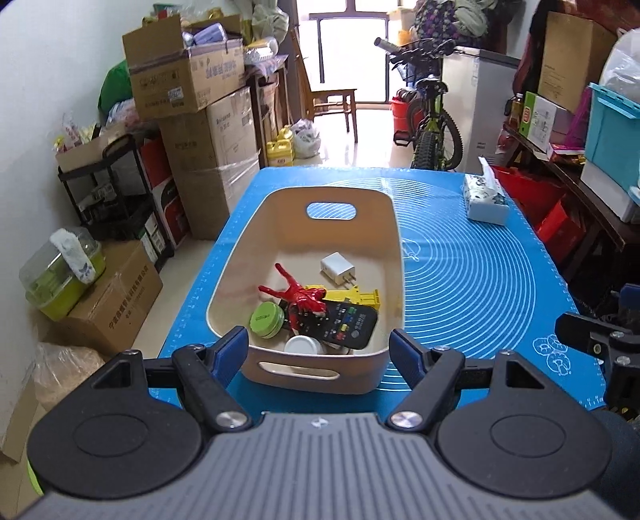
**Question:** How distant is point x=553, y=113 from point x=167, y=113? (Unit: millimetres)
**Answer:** About 1440 mm apart.

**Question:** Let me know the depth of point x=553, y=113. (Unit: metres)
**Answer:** Depth: 0.780 m.

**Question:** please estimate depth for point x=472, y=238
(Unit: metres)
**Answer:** Estimated at 0.542 m.

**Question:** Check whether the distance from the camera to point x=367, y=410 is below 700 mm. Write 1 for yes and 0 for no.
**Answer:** 1

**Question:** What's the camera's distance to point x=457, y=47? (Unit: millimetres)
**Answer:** Maybe 1324 mm.

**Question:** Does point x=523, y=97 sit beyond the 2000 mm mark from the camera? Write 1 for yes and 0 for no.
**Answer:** 0

